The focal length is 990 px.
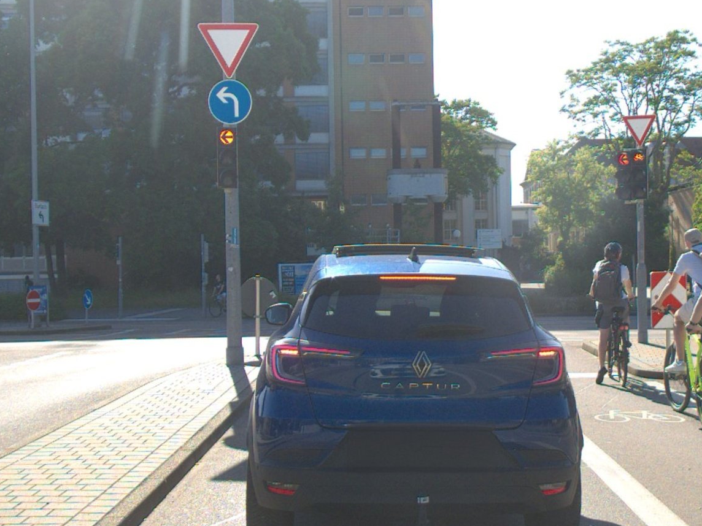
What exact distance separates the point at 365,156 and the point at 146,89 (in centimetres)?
3099

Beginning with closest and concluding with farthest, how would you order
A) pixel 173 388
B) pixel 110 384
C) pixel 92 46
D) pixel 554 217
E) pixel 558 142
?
pixel 173 388
pixel 110 384
pixel 92 46
pixel 558 142
pixel 554 217

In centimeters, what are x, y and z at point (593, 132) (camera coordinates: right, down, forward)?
(1691, -865, 6812)

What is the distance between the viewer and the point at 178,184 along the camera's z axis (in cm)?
5270

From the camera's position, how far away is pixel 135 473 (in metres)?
6.71

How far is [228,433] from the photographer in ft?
29.2

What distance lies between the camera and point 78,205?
49.1 meters

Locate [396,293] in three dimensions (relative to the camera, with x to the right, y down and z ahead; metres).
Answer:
(0.23, 0.15, 5.00)

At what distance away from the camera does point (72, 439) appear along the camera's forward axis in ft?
26.3

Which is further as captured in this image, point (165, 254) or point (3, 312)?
point (165, 254)

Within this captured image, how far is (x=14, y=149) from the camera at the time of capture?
166ft

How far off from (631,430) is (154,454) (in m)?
4.33

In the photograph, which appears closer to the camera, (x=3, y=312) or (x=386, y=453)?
(x=386, y=453)

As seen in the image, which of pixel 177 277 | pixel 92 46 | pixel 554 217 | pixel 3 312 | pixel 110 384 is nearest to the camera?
pixel 110 384

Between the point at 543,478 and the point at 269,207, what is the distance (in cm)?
5991

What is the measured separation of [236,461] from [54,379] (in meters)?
7.34

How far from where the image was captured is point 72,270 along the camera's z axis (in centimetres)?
6702

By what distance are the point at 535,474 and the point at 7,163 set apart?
49006mm

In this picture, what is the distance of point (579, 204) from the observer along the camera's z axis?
2954 inches

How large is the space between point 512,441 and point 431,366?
543mm

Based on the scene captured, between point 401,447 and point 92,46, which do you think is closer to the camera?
point 401,447

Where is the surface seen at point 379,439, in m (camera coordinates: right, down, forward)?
(0.14, 0.85, 4.99)

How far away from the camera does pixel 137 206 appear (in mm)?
50838
